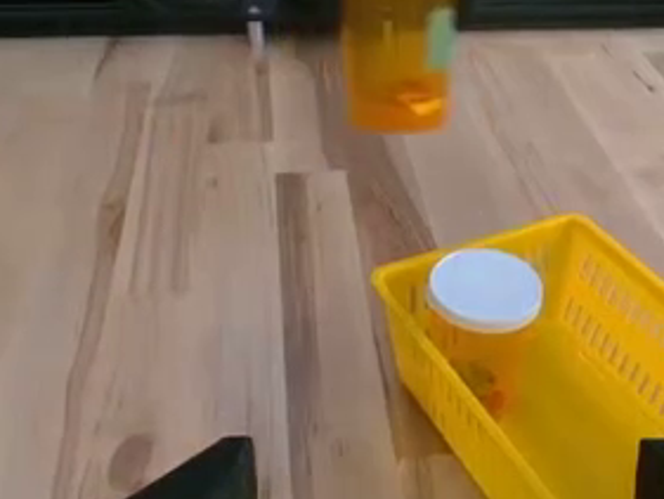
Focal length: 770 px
The white cap at column 483, row 282 is approximately 45 mm in width.
